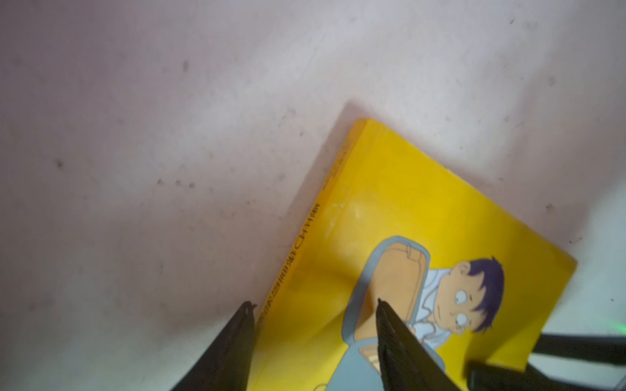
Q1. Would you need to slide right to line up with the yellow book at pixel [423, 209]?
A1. yes

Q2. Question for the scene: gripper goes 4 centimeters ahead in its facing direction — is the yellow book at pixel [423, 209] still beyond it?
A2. no

